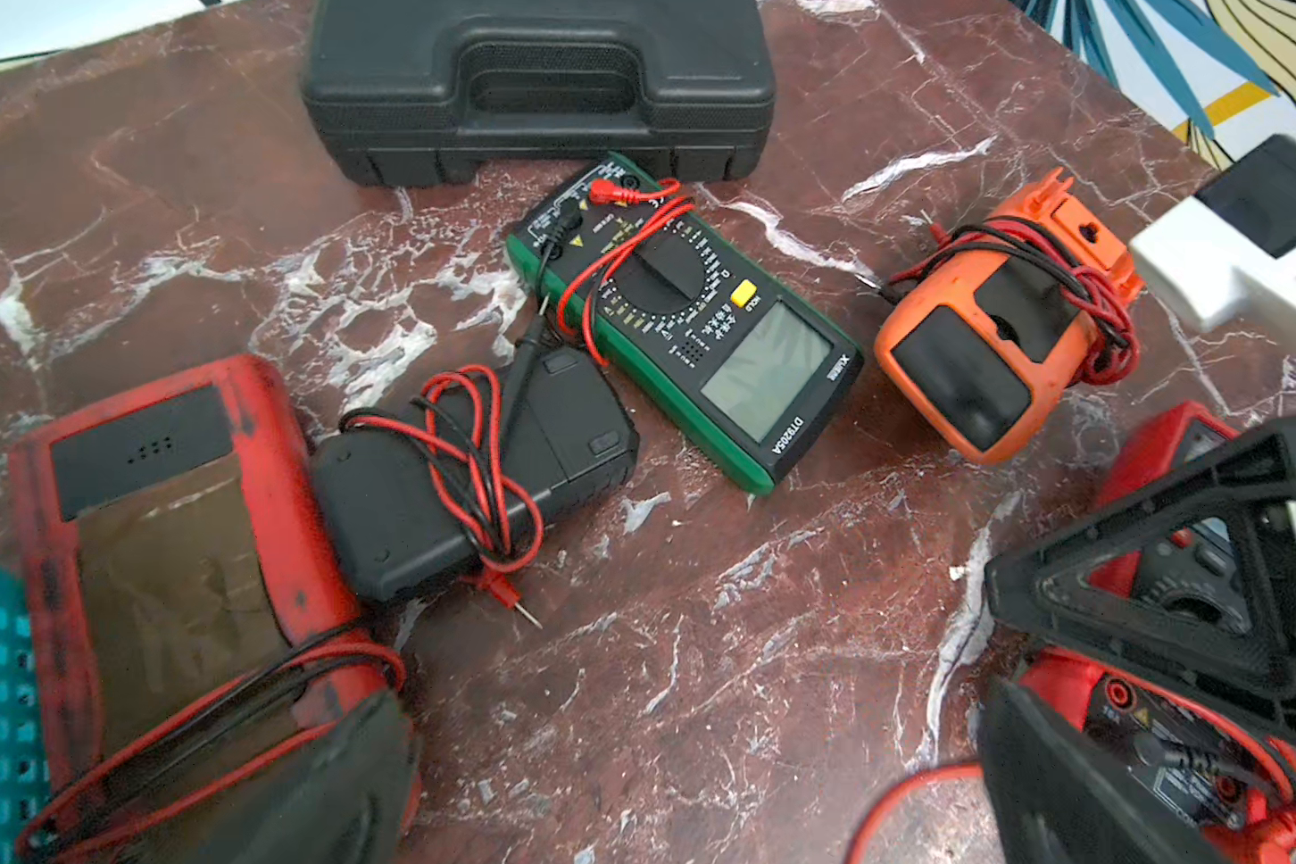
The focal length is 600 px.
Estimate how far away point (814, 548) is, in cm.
27.6
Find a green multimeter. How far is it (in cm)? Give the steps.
Pixel: (694, 333)
Opposite edges: (556, 192), (819, 435)
Apparent size = √((819 − 556)² + (435 − 192)²) = 358 px
Real size ≈ 16.6 cm
Distance = focal length × real size ÷ apparent size = 600 × 16.6 ÷ 358 = 27.8 cm
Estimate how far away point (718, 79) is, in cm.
30.4
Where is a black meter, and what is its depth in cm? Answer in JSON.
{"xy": [392, 516], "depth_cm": 22.2}
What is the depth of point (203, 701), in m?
0.19
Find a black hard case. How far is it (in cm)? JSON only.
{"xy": [537, 7], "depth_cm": 30.9}
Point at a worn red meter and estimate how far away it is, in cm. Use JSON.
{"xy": [165, 536], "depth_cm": 21.1}
